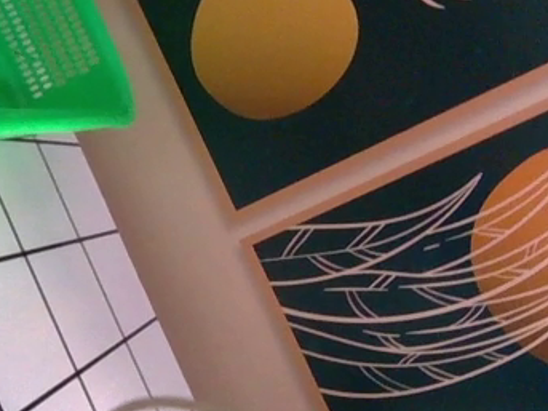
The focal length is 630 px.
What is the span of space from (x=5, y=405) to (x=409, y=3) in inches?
21.27

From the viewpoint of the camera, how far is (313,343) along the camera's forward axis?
0.703 meters

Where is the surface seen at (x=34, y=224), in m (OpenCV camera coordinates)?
(-0.195, 0.015, 0.495)

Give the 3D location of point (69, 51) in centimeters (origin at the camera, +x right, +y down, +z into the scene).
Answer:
(-18.5, -14.0, 55.9)

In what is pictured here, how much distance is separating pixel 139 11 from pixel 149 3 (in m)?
0.014

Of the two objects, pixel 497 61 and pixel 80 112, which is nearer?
pixel 80 112

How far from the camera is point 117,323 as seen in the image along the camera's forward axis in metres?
0.558

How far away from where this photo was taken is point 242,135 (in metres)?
0.704

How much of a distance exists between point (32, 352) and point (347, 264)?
37.2 cm

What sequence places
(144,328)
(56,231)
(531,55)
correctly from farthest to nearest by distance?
(531,55), (144,328), (56,231)

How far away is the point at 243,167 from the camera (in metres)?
0.706

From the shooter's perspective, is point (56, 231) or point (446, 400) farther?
point (446, 400)

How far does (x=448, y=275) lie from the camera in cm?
68.3

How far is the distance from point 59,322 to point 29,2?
11.61 inches

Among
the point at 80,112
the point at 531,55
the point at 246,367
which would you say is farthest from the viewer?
the point at 246,367

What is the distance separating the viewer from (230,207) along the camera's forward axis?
0.709m

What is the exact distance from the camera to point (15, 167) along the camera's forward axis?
50.3 centimetres

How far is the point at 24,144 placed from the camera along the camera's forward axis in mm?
535

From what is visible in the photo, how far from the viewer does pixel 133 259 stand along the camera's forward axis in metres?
0.722

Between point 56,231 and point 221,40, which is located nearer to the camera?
point 56,231

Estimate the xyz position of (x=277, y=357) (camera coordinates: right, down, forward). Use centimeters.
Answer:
(0.3, 16.9, 70.8)

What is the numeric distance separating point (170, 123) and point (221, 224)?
128 mm

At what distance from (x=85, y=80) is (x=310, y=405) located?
42.2 cm
